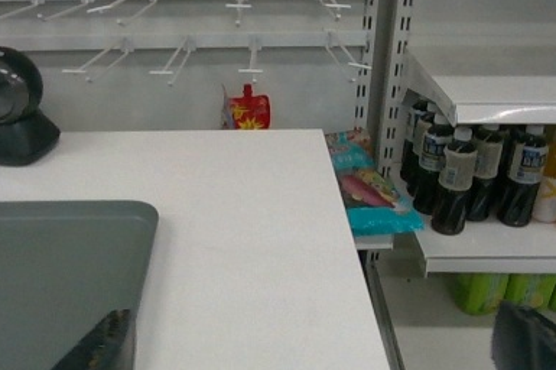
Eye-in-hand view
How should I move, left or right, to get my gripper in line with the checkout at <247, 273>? left
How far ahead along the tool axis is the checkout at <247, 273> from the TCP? 34.2 cm
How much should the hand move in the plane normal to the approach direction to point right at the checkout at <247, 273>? left by 2.3 cm / down by 25.4 cm
